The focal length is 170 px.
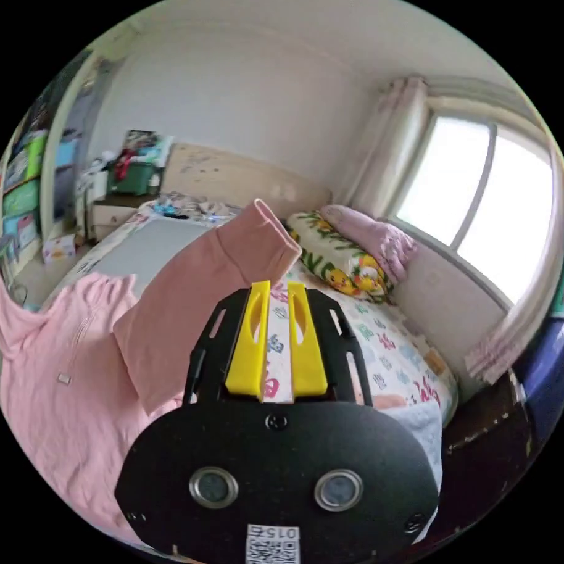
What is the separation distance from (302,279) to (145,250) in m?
0.974

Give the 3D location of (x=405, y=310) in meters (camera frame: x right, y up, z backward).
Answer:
(1.122, -0.252, -1.342)

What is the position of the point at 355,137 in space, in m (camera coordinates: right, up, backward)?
(1.037, 2.032, -1.826)

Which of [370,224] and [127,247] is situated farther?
[370,224]

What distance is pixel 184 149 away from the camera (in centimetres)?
149.7

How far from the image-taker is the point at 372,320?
1.050m

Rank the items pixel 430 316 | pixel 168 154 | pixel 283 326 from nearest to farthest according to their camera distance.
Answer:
pixel 283 326 → pixel 430 316 → pixel 168 154

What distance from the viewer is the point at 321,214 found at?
67.75 inches

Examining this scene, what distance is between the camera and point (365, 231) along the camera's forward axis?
47.64 inches

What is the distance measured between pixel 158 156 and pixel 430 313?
3.021 m

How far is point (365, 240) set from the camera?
1200 millimetres

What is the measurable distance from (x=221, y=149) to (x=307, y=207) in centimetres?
135.2

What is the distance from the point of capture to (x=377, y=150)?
148.8 centimetres

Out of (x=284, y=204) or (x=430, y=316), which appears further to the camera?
(x=284, y=204)

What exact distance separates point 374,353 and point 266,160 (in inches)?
88.89

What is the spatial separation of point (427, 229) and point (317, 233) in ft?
3.728

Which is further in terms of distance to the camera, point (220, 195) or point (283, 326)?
point (220, 195)

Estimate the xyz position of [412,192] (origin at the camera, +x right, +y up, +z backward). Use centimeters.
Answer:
(145.6, 100.9, -147.6)

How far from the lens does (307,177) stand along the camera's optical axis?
211.2 centimetres

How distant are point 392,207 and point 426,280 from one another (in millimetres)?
990

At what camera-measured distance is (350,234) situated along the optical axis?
1330 mm

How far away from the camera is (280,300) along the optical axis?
855mm

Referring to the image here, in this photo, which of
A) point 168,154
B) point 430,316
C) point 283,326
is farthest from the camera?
point 168,154
